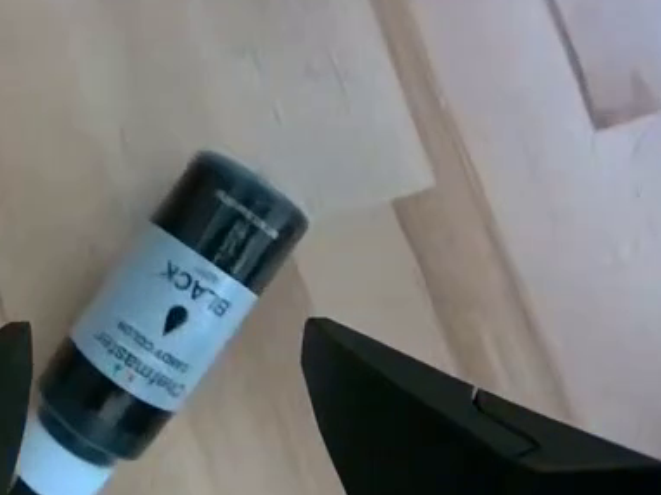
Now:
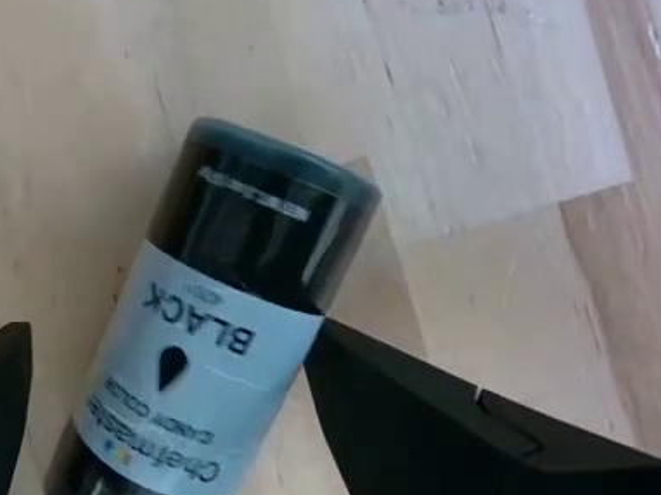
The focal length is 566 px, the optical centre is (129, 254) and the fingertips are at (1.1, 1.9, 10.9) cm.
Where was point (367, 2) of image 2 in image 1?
[261, 71]
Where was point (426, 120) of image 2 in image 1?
[302, 144]
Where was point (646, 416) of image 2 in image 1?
[462, 348]
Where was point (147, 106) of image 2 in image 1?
[112, 138]
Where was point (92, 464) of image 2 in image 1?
[83, 369]
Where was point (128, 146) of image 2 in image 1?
[96, 162]
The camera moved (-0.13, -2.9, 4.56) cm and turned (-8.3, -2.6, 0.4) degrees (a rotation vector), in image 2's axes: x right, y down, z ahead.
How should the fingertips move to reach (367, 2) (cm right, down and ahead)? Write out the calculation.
In image 1: (261, 71)
Lens distortion: small
With the camera's turn undone = (261, 71) rotated by (8.3, 2.6, -0.4) degrees = (296, -29)
Parallax in x = 296 − 367 = -71 px
Pixels from centre = 296 − 129 = 167 px
Depth = (focal length × move right − pixels from centre × move ahead) / parallax = (566 × (-0.13) − 167 × 4.56) / (-71) = (-73.58 − 761.52) / (-71) = -835.1 / (-71) = 11.8 cm
Right of the camera = (x − centre x) × depth / focal length = (367 − 129) × 11.8 / 566 = 5.0 cm
Down from the camera = (y − centre y) × depth / focal length = (2 − 254) × 11.8 / 566 = -5.3 cm
From the fingertips = (right, down, depth) − fingertips = (5.0, -5.3, 11.8) − (1.1, 1.9, 10.9) = (3.9, -7.2, 0.9) cm
Between the fingers? no
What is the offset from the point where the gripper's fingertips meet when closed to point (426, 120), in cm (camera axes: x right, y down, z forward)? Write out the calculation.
In image 1: (302, 144)
Lens distortion: small
With the camera's turn undone = (302, 144) rotated by (8.3, 2.6, -0.4) degrees = (337, 52)
Parallax in x = 337 − 426 = -89 px
Pixels from centre = 337 − 129 = 208 px
Depth = (focal length × move right − pixels from centre × move ahead) / parallax = (566 × (-0.13) − 208 × 4.56) / (-89) = (-73.58 − 948.48) / (-89) = -1022.06 / (-89) = 11.5 cm
Right of the camera = (x − centre x) × depth / focal length = (426 − 129) × 11.5 / 566 = 6.0 cm
Down from the camera = (y − centre y) × depth / focal length = (120 − 254) × 11.5 / 566 = -2.7 cm
From the fingertips = (right, down, depth) − fingertips = (6.0, -2.7, 11.5) − (1.1, 1.9, 10.9) = (4.9, -4.6, 0.6) cm
Between the fingers? no
